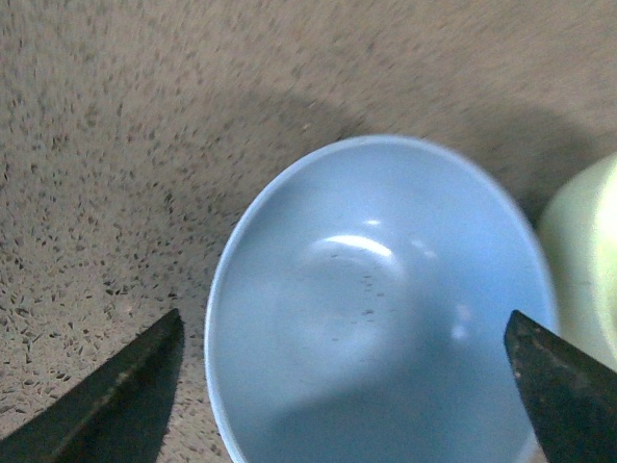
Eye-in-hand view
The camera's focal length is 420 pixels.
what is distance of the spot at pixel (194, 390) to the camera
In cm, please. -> Somewhere near 15.7 cm.
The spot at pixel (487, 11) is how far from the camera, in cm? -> 25.9 cm.
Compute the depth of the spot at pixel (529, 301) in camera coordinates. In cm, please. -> Looks like 15.8 cm.
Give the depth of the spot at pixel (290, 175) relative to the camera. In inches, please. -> Roughly 4.9 in from the viewpoint.
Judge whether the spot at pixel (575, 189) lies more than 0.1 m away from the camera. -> Yes
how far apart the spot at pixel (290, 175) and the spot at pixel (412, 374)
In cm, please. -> Close to 11.2 cm.
